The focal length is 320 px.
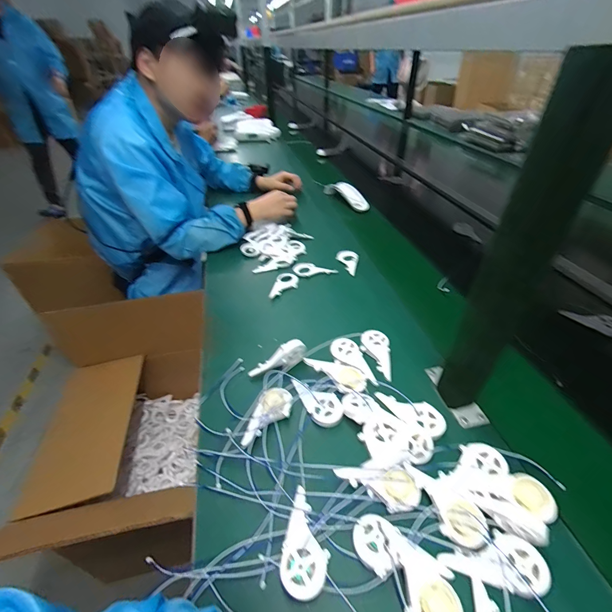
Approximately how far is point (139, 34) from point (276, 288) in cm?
60.2

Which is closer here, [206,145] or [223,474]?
[223,474]

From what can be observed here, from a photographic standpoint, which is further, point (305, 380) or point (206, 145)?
point (206, 145)

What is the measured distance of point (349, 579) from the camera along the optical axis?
12.25 inches

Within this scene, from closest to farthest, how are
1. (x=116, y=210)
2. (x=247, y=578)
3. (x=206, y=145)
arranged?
(x=247, y=578) → (x=116, y=210) → (x=206, y=145)

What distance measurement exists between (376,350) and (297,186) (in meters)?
0.757

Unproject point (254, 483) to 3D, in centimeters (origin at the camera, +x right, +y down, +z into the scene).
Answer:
(-6.0, 20.7, 37.8)

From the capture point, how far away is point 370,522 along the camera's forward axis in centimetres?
33.7

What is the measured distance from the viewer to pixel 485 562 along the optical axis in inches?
12.39

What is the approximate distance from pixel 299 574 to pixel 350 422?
0.174 m

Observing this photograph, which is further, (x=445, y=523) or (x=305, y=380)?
(x=305, y=380)

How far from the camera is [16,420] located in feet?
4.345

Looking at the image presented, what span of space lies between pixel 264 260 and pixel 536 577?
684 mm

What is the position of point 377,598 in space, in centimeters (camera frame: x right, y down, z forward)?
(6.6, 27.0, 29.9)

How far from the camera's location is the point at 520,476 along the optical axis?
37.4 cm

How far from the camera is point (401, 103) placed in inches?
97.20

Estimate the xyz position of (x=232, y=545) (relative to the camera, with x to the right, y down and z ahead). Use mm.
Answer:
(-76, 247, 335)

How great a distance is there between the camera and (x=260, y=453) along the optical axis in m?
0.398

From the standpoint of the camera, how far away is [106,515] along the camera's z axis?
631 mm

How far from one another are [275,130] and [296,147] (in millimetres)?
265

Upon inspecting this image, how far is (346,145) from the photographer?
5.279 feet

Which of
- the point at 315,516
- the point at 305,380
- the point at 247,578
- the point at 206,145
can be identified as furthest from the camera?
the point at 206,145

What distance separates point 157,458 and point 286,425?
67.3 cm
